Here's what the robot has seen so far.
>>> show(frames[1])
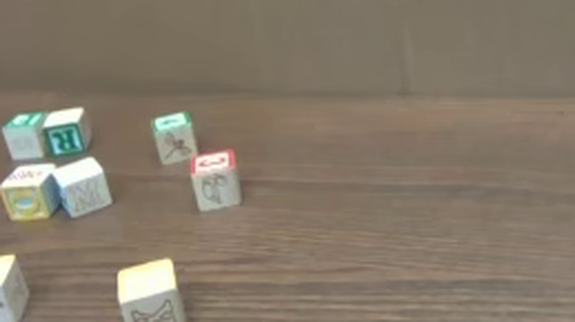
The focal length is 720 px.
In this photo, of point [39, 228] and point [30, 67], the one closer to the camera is point [39, 228].
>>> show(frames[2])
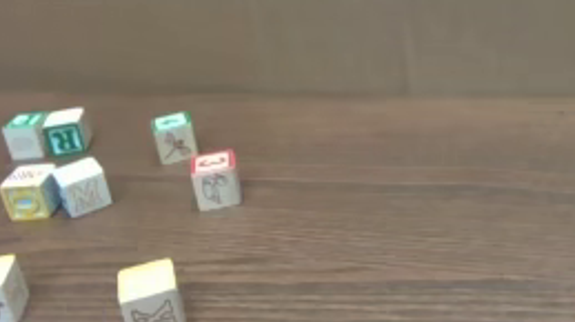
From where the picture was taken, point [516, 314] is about three hundred seventy-one millimetres away.
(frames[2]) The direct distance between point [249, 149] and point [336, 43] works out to one hundred thirty-six millimetres.
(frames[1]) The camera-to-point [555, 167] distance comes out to four hundred ninety-three millimetres.
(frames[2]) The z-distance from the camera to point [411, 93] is six hundred fifty millimetres.
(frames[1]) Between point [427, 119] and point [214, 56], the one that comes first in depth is point [427, 119].
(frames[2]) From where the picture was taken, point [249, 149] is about six hundred two millimetres away.
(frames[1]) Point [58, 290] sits four hundred sixty-nine millimetres from the camera.
